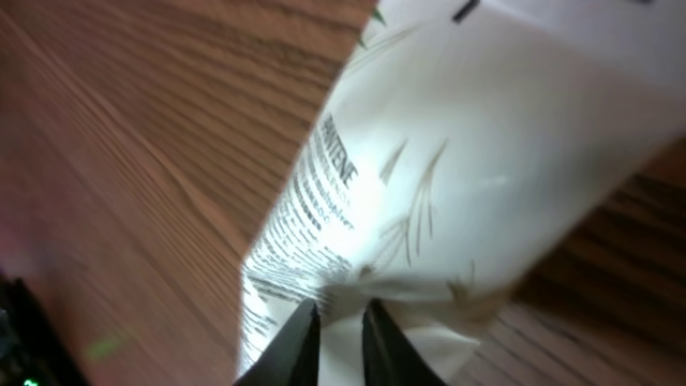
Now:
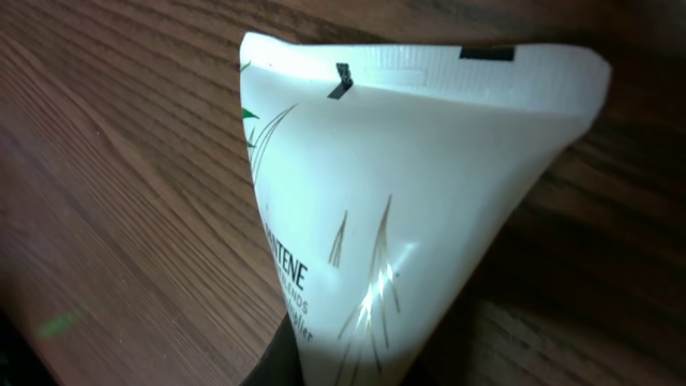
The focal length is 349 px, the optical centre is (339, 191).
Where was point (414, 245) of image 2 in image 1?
moved
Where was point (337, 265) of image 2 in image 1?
moved
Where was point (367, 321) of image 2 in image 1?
moved
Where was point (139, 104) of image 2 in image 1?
[228, 166]
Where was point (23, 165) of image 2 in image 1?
[88, 205]
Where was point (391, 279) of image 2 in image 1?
moved
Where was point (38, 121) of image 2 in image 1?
[109, 167]
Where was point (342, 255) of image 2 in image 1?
moved
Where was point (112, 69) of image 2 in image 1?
[199, 128]
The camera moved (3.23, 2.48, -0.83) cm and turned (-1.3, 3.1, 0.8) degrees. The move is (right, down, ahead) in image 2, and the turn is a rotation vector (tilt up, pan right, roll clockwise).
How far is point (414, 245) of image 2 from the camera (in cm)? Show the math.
Match in image 1: it moved, so can't triangulate
Depth by eye ≈ 7.0 cm
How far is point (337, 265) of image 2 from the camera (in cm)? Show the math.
Match in image 1: it moved, so can't triangulate
Depth by eye ≈ 7.0 cm
